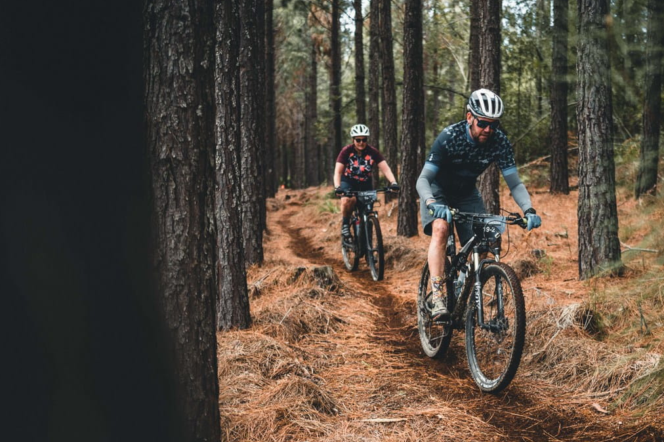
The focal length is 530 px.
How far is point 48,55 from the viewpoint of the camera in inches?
78.3

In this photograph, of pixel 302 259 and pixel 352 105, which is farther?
pixel 352 105

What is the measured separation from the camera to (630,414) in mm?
3479

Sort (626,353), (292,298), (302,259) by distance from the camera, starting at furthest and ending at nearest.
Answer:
(302,259) > (292,298) > (626,353)

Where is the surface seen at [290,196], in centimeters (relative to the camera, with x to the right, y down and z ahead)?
(-205, -121, 2658)

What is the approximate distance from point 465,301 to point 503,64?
17.9 metres

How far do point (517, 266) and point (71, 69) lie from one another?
643 centimetres

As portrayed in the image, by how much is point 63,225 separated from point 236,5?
4736mm

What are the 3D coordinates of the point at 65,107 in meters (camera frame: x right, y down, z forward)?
(-1.01, -0.43, 2.09)

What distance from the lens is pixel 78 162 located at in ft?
7.07

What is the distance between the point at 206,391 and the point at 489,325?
2.35 meters

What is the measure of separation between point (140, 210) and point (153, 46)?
2.55 feet

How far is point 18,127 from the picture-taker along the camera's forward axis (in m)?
1.93

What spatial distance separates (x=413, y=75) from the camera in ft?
35.4

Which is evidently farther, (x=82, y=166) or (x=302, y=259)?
(x=302, y=259)

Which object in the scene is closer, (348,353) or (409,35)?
(348,353)

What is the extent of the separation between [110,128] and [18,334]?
915mm

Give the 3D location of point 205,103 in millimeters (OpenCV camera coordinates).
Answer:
(-632, -587, 2715)

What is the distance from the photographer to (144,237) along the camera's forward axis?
2540 millimetres

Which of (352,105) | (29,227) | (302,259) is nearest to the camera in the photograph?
(29,227)

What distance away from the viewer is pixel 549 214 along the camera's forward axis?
37.6 ft

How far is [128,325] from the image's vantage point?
242 cm

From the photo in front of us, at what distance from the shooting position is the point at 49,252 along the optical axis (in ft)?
6.74
